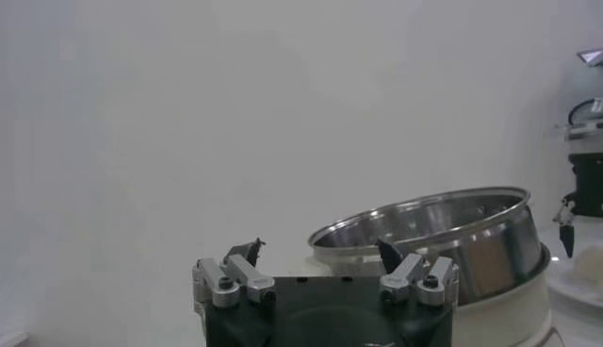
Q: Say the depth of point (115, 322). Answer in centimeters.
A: Point (115, 322) sits about 62.9 cm away.
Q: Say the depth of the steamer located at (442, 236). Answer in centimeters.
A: The steamer located at (442, 236) sits about 28.9 cm away.
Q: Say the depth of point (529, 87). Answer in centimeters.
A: Point (529, 87) sits about 90.0 cm away.
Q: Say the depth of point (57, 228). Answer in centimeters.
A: Point (57, 228) sits about 60.0 cm away.
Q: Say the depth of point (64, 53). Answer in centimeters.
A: Point (64, 53) sits about 58.1 cm away.
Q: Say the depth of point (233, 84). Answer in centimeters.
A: Point (233, 84) sits about 67.2 cm away.
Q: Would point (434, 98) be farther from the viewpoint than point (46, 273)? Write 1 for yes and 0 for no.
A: 1
